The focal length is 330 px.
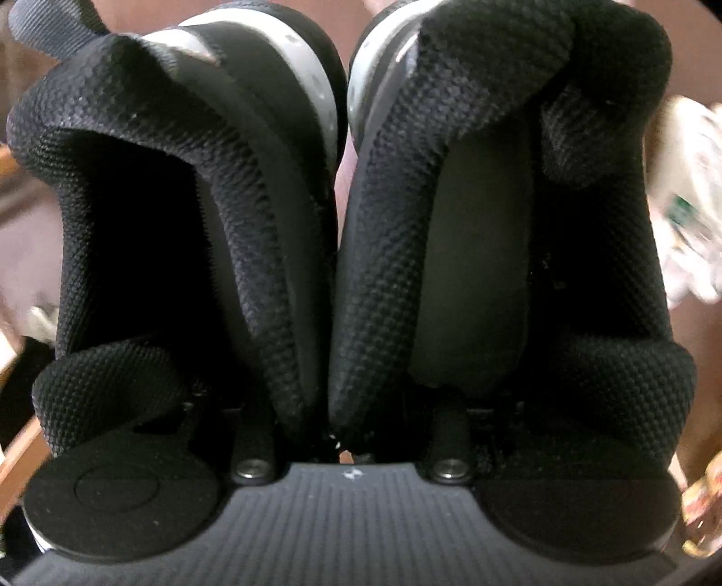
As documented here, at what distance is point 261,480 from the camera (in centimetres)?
5.5

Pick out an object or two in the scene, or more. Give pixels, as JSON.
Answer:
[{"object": "white sneakers", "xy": [691, 216]}]

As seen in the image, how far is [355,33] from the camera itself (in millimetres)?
292
